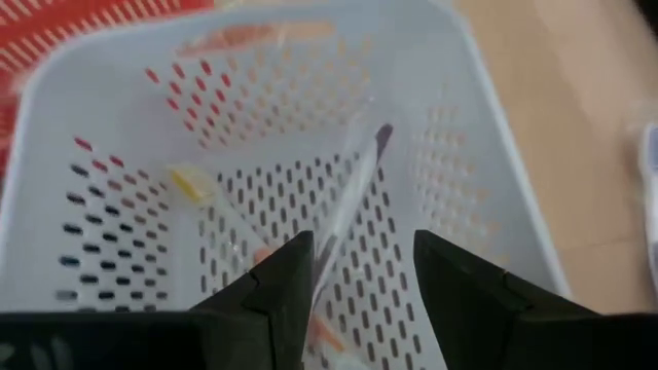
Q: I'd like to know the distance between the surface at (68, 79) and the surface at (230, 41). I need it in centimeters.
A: 5.6 centimeters
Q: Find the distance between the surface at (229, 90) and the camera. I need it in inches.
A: 5.7 inches
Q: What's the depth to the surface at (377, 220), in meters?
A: 0.174 meters
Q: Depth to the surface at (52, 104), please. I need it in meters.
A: 0.110 meters
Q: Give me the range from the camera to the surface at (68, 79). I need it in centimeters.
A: 11.2 centimeters
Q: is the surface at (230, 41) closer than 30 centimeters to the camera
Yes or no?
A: Yes
